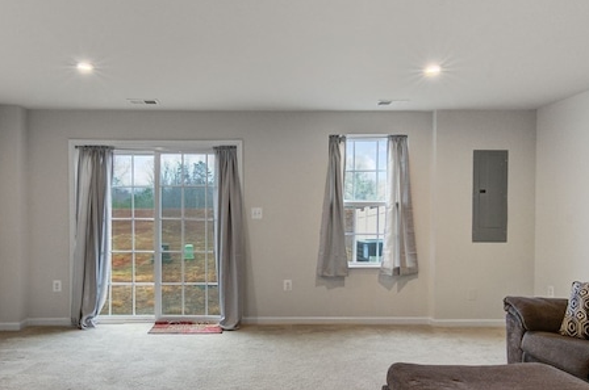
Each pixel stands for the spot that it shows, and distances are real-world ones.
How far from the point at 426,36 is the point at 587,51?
1318 mm

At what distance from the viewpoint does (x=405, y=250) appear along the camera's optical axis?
5.52 metres

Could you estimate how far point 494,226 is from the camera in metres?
5.63

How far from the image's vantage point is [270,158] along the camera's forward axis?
550cm

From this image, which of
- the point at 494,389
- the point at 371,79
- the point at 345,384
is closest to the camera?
the point at 494,389

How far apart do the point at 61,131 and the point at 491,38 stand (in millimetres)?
4441

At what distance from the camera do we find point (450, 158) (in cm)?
563

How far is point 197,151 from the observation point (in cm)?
551

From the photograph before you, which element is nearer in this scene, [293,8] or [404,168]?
[293,8]

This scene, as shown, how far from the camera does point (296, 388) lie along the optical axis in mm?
3399

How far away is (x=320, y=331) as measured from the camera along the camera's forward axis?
511cm

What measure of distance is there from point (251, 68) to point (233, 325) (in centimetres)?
278

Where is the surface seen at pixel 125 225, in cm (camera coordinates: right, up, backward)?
(-201, -36, -542)

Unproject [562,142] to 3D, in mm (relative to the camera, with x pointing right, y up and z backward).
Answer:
(2790, 541, -5290)

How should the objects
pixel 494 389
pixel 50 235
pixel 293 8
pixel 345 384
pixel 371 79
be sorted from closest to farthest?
pixel 494 389
pixel 293 8
pixel 345 384
pixel 371 79
pixel 50 235

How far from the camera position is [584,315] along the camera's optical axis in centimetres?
335

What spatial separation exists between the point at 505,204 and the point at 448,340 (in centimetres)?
179

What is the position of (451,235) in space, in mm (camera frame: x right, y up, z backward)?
(1783, -476, -5586)

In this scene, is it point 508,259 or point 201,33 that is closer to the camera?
point 201,33

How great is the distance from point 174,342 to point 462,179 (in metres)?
3.68

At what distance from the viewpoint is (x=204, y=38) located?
326cm

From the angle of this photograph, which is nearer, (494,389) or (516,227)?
(494,389)

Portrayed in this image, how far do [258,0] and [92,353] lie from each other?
334 cm
